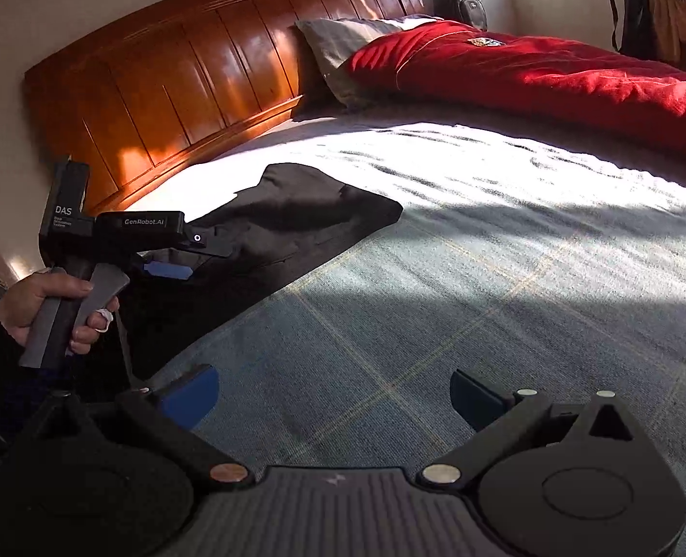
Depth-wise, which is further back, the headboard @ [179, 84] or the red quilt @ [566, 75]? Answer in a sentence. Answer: Between the headboard @ [179, 84] and the red quilt @ [566, 75], the more distant from the lens is the headboard.
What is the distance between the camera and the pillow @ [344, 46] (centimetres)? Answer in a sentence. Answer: The distance from the camera to the pillow @ [344, 46] is 98.0 cm.
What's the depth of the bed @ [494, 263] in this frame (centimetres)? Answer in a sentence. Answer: Along the camera's viewing axis, the bed @ [494, 263] is 31.6 cm out.
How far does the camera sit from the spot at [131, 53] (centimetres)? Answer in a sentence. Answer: Measured from the camera, the spot at [131, 53] is 75.2 cm away.
